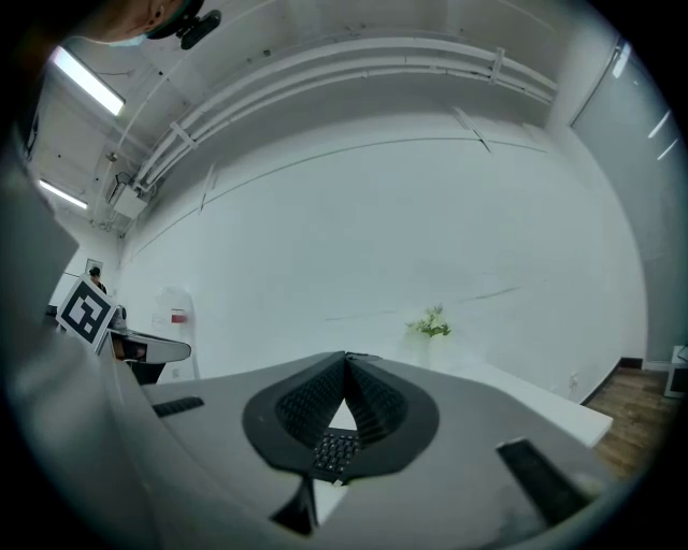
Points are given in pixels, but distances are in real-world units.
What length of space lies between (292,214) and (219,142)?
2.368 metres

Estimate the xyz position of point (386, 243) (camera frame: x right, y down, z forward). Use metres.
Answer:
(0.220, -0.153, 0.815)

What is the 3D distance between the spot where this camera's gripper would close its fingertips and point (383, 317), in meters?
0.670

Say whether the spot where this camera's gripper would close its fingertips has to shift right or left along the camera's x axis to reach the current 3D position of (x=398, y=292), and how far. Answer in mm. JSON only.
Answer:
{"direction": "right", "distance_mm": 266}

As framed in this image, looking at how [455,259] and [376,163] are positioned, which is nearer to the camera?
[455,259]

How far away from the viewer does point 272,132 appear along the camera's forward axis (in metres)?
1.399

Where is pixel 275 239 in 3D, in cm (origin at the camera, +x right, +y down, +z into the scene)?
(-42.8, -21.4, 96.9)

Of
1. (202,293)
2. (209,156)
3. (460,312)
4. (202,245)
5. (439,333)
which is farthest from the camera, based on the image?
(209,156)

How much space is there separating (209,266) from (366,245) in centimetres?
120.3

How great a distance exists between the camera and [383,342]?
0.701 meters

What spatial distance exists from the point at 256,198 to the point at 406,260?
117.3 centimetres

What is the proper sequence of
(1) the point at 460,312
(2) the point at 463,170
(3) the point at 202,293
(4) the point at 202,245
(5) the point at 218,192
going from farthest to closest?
(5) the point at 218,192, (4) the point at 202,245, (3) the point at 202,293, (2) the point at 463,170, (1) the point at 460,312

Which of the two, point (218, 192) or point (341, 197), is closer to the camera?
point (341, 197)

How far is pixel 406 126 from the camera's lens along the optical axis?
1030 mm

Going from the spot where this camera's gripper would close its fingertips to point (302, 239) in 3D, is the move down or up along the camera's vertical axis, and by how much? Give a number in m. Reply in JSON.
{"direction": "up", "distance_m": 0.252}

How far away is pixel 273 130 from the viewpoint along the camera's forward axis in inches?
55.47

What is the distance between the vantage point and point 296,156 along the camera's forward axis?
44.95 inches

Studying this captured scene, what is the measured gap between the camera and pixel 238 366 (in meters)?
0.825

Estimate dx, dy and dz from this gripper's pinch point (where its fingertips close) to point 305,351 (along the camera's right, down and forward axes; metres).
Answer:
(-0.184, 0.345, 0.654)

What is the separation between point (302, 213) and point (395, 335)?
0.872 metres

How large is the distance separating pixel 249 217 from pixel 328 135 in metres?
0.972

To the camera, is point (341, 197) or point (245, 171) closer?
point (341, 197)

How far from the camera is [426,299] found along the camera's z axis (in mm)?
711

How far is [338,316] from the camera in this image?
2.541ft

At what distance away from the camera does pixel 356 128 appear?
1.134 metres

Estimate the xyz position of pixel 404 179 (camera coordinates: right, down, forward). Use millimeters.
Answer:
(375, -573, 887)

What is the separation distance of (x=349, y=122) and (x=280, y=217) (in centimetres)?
112.7
